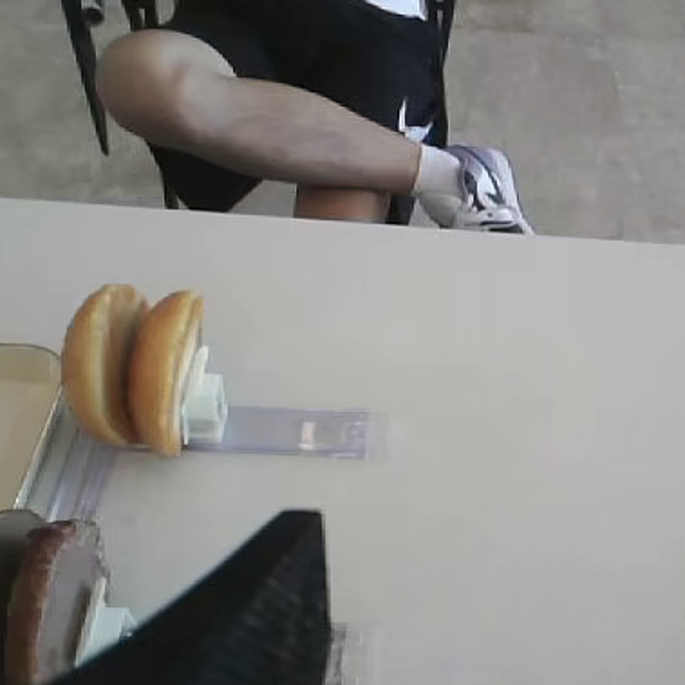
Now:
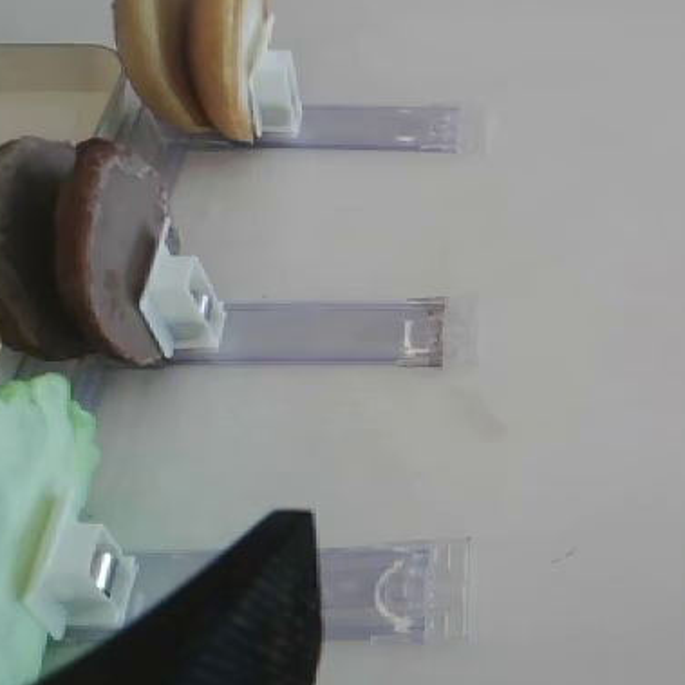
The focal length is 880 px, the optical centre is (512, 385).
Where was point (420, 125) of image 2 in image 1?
[332, 429]
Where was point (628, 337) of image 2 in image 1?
[501, 661]
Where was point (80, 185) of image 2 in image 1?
[31, 584]
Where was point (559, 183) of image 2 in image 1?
[451, 495]
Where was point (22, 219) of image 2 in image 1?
out of view
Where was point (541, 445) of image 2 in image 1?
out of view
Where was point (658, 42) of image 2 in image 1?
[544, 346]
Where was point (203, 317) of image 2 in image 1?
hidden
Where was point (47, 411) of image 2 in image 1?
out of view
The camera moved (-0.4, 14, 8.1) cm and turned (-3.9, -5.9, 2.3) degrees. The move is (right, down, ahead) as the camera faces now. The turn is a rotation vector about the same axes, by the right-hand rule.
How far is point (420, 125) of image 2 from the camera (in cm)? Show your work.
Same point in image 1: (332, 429)
Lens distortion: small
With the camera's turn undone = (332, 429) rotated by (3.9, 5.9, -2.3) degrees = (426, 374)
Parallax in y = 374 - 125 = 249 px
Pixels from centre = 374 - 385 = -11 px
Depth = (focal length * move down - pixels from centre * move ahead) / parallax = (880 * 14 - (-11) * 8.1) / 249 = (12320 - (-89.1)) / 249 = 12409.1 / 249 = 49.8 cm
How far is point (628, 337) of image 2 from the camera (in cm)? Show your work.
Same point in image 1: (501, 661)
Lens distortion: small
With the camera's turn undone = (501, 661) rotated by (3.9, 5.9, -2.3) degrees = (601, 596)
Parallax in y = 596 - 337 = 259 px
Pixels from centre = 596 - 385 = 211 px
Depth = (focal length * move down - pixels from centre * move ahead) / parallax = (880 * 14 - 211 * 8.1) / 259 = (12320 - 1709.1) / 259 = 10610.9 / 259 = 41.0 cm
